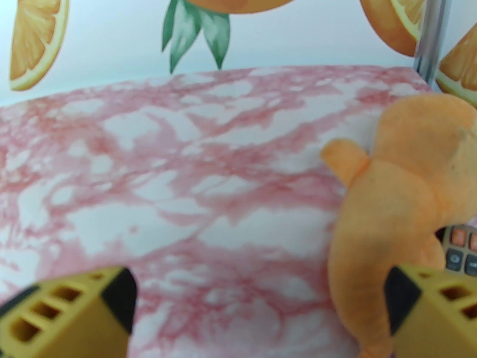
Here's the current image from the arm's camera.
The gripper needs to line up with the orange plush toy; what side-to-side move does that take?

From here, 0.102 metres right.

How far ahead of the fingertips, along the gripper's axis, is the orange plush toy?

Around 0.081 metres to go.

